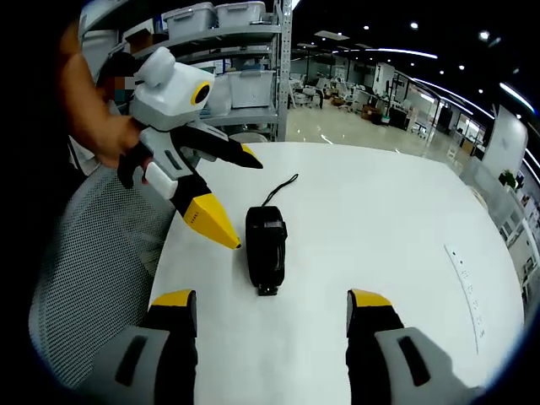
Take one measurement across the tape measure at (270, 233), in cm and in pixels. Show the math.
Physical size ≈ 4.7 cm
Endpoints: (245, 230), (287, 236)
Size in the image = √((287 - 245)² + (236 - 230)²) = 42 px
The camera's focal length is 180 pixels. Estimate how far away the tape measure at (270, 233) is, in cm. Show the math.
Distance from the camera = focal length × physical size / size in the image = 180 × 4.7 / 42 = 20.1 cm
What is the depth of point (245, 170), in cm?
41.8
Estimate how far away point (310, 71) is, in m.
4.248
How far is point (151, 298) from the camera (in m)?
0.191
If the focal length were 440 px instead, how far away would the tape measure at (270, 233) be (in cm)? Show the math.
Distance from the camera = focal length × physical size / size in the image = 440 × 4.7 / 42 = 49.2 cm
